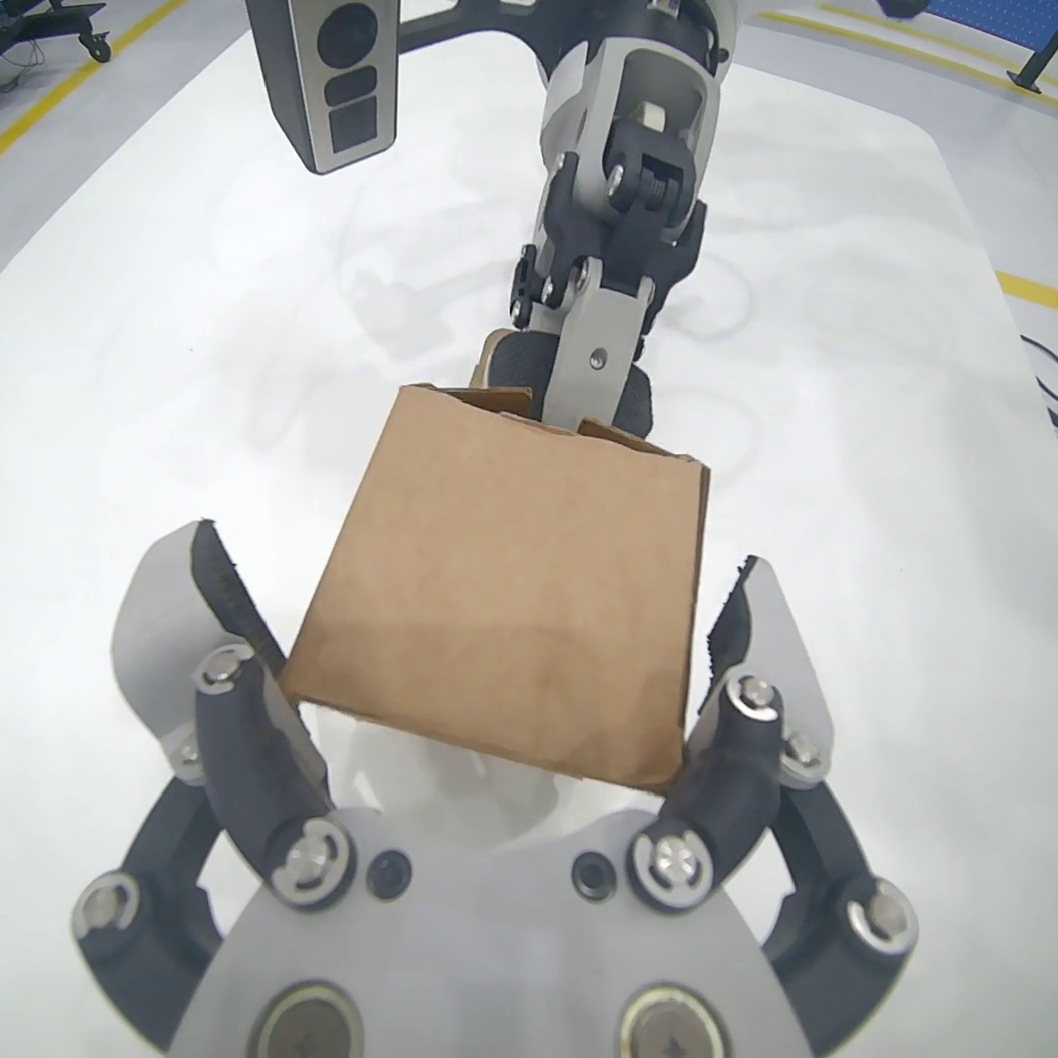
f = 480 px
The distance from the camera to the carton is 4.2 inches.
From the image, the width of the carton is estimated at 3.3 inches.
